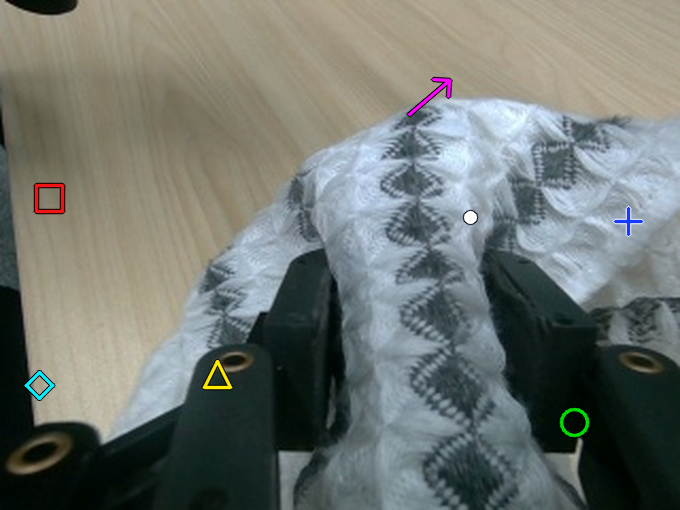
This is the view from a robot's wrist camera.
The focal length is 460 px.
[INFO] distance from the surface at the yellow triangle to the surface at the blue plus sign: 86 millimetres
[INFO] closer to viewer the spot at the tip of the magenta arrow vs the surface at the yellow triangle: the surface at the yellow triangle
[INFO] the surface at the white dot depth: 87 millimetres
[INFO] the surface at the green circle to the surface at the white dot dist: 39 millimetres
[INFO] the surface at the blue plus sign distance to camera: 94 millimetres
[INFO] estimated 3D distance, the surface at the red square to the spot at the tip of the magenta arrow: 184 millimetres
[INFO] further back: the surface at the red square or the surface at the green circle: the surface at the red square
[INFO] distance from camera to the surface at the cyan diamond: 131 millimetres
